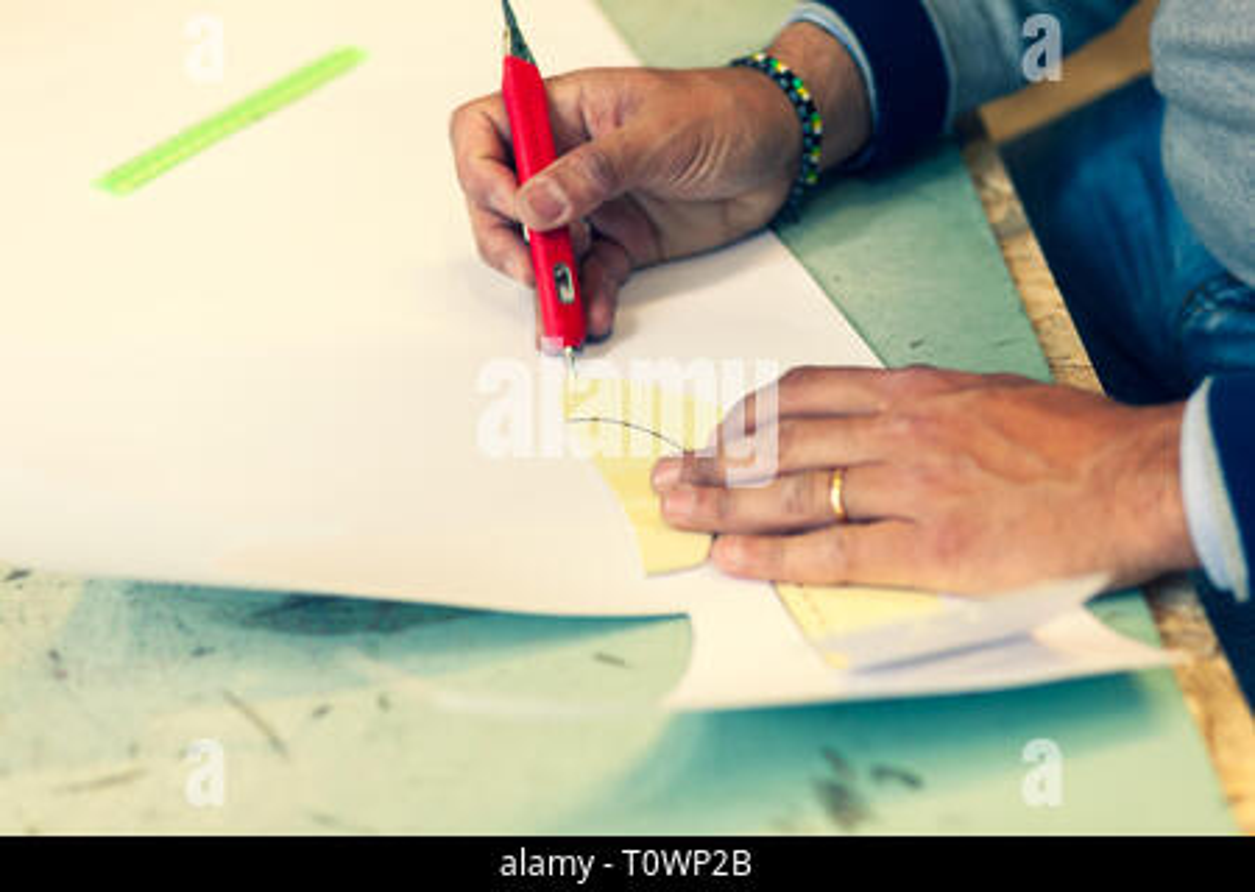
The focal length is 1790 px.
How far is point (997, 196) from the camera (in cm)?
64.5
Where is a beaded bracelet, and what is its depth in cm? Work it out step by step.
Pixel: (804, 121)
Edge pixels: (773, 57), (796, 216)
Span in the image = √((796 - 773)² + (216 - 57)²) = 161 px
True span ≈ 5.7 cm
Depth = focal length · true span / span in the image = 1790 · 5.7 / 161 = 63.4 cm
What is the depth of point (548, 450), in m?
0.547
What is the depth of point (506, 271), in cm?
60.9
